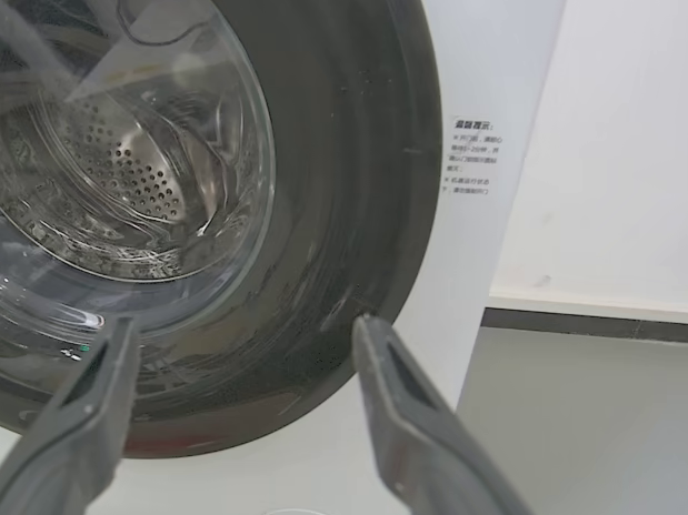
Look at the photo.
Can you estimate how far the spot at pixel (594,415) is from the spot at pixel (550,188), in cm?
about 36.9cm
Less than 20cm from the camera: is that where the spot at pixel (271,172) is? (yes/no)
no
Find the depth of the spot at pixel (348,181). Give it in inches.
about 13.2in
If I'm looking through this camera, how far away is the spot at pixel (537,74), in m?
about 0.349m
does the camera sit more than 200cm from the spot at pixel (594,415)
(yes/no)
no
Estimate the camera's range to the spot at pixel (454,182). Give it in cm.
about 37.5cm
